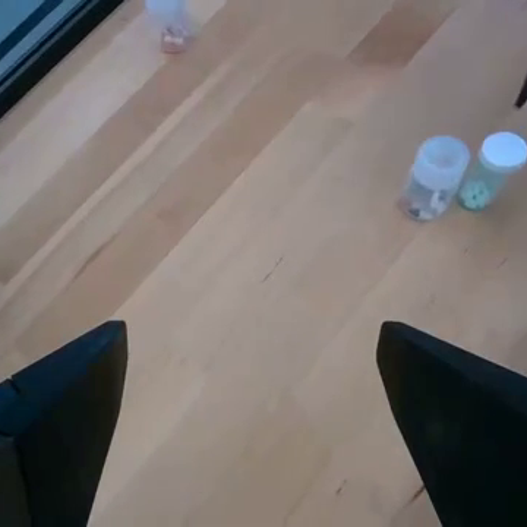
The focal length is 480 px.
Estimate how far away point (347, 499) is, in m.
0.298
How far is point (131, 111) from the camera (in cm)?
44.8
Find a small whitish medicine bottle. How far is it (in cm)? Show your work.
Location: (442, 158)
Edges: (410, 168), (456, 187)
Apparent span = √((456 − 410)² + (187 − 168)²) = 50 px
Physical span ≈ 3.2 cm
Depth = focal length × physical span ÷ apparent span = 480 × 3.2 ÷ 50 = 30.7 cm
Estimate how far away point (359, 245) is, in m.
0.358
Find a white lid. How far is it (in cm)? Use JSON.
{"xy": [504, 151], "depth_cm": 29.8}
